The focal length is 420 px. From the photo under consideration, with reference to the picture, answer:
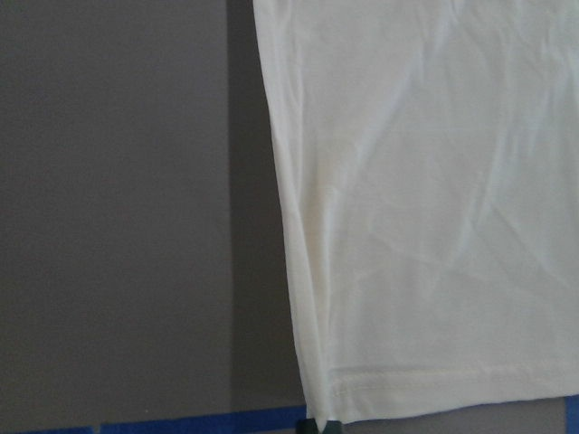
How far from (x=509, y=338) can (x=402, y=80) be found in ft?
0.483

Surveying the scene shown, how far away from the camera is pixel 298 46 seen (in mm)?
208

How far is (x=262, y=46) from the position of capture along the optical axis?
0.204 m

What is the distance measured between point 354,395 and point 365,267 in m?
0.061

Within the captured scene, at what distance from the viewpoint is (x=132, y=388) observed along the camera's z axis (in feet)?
0.601

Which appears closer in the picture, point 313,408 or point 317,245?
point 313,408

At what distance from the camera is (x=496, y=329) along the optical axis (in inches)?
8.67

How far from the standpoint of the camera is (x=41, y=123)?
0.183 m

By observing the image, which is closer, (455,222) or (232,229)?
(232,229)

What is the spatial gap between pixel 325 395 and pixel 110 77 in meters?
0.166

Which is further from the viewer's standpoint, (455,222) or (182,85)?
(455,222)

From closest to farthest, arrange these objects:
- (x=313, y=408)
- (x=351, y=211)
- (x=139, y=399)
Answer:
(x=313, y=408), (x=139, y=399), (x=351, y=211)

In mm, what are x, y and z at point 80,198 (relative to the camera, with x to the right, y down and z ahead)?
(-92, -9, 184)

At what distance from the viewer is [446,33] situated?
0.227 m

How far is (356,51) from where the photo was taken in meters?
0.216

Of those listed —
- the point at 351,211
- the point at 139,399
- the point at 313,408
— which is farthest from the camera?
the point at 351,211

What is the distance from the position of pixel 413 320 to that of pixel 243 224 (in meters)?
0.098

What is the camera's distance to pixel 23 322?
177 millimetres

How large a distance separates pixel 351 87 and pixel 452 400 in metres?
0.166

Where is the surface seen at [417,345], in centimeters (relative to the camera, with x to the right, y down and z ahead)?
(6.4, 6.3, 21.1)

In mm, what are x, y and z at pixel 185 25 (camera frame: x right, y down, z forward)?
(-49, -91, 197)

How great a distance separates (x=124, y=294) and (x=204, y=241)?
0.041 meters

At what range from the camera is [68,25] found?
0.188 m
